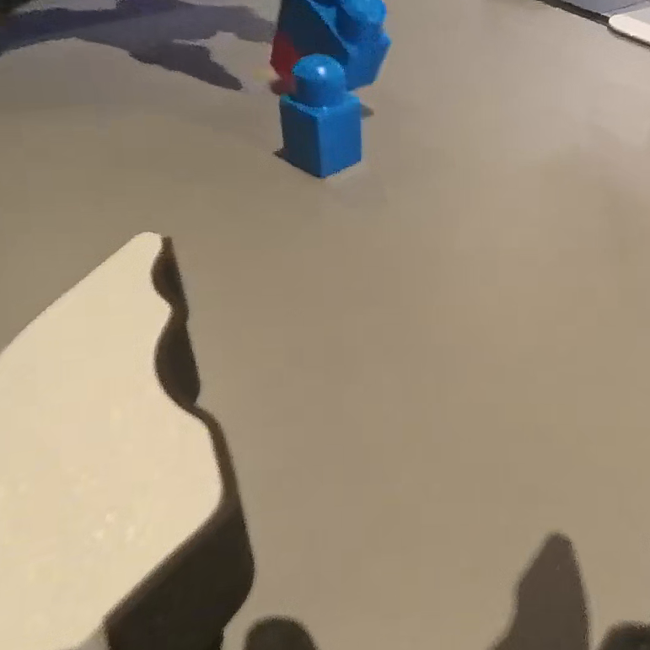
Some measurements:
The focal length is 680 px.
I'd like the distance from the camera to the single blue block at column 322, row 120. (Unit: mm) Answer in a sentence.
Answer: The camera sees the single blue block at column 322, row 120 at a depth of 350 mm.
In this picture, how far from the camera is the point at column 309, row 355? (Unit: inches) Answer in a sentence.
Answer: Measured from the camera, the point at column 309, row 355 is 11 in away.
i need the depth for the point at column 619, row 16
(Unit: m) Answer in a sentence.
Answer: The distance between the lens and the point at column 619, row 16 is 0.54 m.
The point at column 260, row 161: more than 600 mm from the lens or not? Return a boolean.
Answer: False
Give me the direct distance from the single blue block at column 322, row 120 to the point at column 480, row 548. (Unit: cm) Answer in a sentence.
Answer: From the single blue block at column 322, row 120 to the point at column 480, row 548 it is 23 cm.
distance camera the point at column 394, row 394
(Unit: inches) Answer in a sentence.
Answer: The point at column 394, row 394 is at a depth of 10 in.
